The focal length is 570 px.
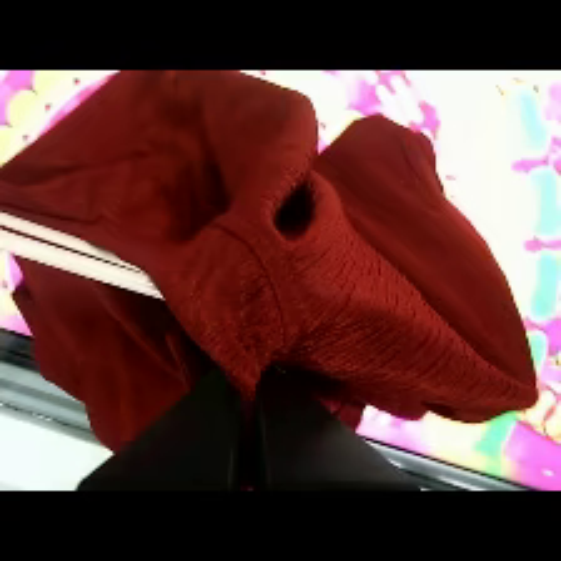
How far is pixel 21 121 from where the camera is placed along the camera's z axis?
501 millimetres

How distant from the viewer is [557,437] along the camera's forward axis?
0.447 metres

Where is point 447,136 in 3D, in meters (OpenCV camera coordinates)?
(0.158, -0.136, 0.445)

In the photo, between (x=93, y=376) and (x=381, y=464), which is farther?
(x=93, y=376)

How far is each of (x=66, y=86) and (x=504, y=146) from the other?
0.360m

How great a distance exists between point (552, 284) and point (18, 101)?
18.29 inches

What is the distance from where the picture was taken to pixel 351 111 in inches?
17.96

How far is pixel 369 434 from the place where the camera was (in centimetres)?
47.9

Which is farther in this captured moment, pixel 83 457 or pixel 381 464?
pixel 83 457

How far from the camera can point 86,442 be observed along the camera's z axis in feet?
1.723

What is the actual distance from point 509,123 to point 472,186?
5.2 cm

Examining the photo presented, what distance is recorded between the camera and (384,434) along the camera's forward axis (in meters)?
0.476

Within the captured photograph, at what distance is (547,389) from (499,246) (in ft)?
0.385

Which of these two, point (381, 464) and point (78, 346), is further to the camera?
point (78, 346)

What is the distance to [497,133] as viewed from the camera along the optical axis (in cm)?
43.9

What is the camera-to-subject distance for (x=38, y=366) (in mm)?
528

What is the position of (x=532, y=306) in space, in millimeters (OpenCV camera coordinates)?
(223, -4, 443)

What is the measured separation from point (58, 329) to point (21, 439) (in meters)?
0.118

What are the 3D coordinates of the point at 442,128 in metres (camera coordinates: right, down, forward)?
(0.154, -0.142, 0.445)

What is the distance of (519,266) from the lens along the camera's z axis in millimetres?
443

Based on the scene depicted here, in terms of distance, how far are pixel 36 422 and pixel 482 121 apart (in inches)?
18.07
